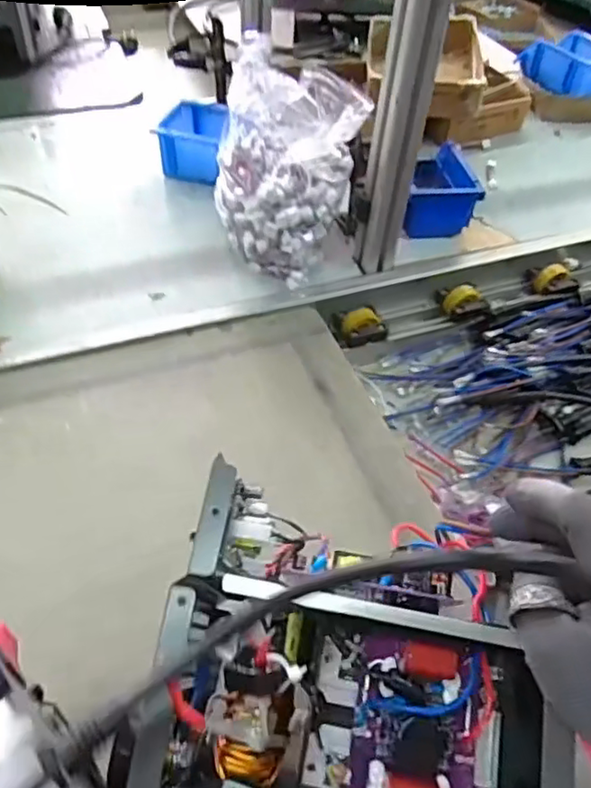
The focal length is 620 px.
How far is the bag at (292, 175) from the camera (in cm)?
72.7
